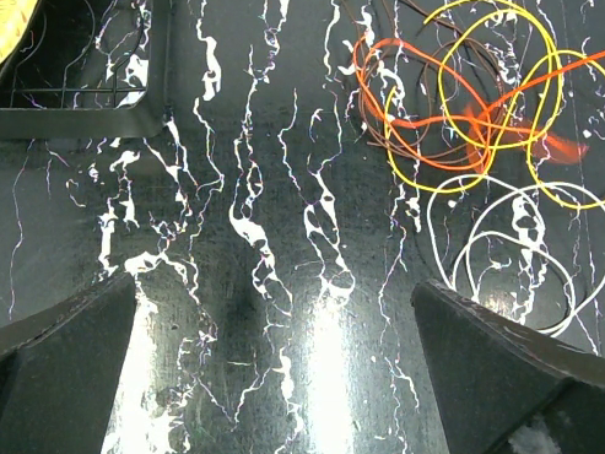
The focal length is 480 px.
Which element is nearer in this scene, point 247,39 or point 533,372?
point 533,372

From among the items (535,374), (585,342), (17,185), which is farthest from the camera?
(585,342)

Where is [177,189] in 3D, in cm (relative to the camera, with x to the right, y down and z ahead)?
(-9.1, -2.7, 34.5)

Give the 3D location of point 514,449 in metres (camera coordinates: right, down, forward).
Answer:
(0.040, 0.042, 0.092)

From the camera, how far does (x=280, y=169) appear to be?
0.359 metres

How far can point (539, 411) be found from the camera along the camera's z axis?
84 mm

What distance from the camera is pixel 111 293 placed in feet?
0.403

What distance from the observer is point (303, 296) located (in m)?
0.345

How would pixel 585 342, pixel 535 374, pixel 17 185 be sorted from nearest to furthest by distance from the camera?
pixel 535 374 → pixel 17 185 → pixel 585 342

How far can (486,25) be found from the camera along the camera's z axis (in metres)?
0.405

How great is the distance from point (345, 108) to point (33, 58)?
23.7cm

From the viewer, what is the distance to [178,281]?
33.4 cm

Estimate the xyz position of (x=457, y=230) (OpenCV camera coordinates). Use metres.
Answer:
(0.118, 0.002, 0.371)

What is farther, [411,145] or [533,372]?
[411,145]

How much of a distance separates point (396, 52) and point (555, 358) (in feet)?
1.132

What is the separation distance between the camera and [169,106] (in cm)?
35.5

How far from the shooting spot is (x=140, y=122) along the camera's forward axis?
1.001 ft

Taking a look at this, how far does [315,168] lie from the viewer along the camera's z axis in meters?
0.363

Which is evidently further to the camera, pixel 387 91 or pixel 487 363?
pixel 387 91

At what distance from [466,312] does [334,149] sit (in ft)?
0.868

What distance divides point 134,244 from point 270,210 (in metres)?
0.100

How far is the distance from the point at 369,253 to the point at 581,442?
11.24 inches

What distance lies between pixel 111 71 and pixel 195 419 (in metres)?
0.259
